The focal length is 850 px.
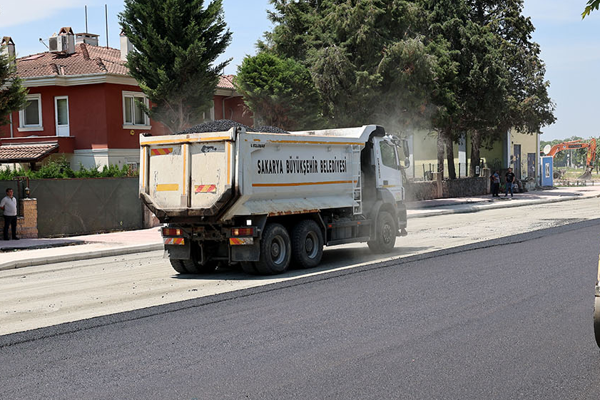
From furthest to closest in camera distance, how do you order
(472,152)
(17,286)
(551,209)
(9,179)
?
(472,152)
(551,209)
(9,179)
(17,286)

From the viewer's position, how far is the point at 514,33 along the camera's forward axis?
179ft

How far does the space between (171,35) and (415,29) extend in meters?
18.3

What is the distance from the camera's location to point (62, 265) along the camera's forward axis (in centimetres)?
2054

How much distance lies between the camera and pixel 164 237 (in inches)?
644

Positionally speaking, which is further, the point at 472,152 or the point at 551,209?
the point at 472,152

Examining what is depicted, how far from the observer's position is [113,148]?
3964 centimetres

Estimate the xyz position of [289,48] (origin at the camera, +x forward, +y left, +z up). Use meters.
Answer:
(45.22, 0.55, 7.92)

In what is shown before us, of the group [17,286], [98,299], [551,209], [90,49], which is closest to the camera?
[98,299]

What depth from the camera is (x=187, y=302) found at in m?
12.6

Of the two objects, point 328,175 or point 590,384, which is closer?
point 590,384

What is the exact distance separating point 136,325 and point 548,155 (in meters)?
65.9

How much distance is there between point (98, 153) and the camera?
39635mm

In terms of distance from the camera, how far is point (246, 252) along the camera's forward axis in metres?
15.7

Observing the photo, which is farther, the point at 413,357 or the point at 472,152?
the point at 472,152

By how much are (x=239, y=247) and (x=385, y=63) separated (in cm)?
2792

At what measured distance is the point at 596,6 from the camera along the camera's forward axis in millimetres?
9519

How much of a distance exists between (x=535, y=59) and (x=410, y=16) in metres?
13.3

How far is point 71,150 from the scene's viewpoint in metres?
40.3

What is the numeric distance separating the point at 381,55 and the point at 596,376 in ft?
120

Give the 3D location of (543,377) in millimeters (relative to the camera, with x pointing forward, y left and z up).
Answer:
(7577, -2197, -1603)

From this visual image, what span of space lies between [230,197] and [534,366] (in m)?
8.39

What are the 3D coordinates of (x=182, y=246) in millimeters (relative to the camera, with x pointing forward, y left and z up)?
(16490, 2264, -902)
